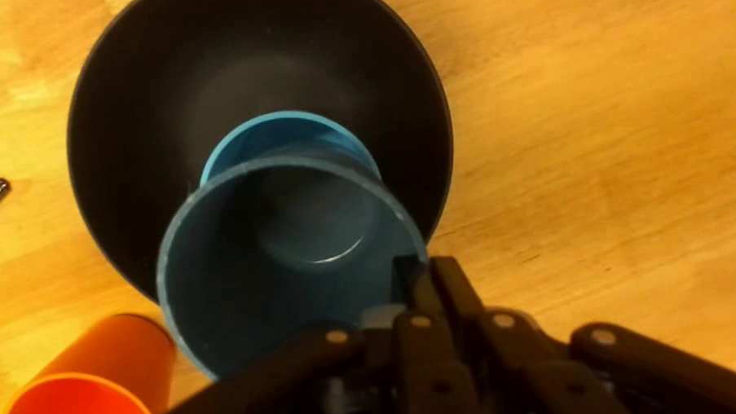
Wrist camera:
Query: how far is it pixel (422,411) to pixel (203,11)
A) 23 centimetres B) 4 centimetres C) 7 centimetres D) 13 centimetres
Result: A)
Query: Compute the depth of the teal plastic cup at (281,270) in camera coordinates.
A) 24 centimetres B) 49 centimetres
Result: A)
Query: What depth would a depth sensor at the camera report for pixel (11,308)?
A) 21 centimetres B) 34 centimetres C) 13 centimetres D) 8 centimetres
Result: B)
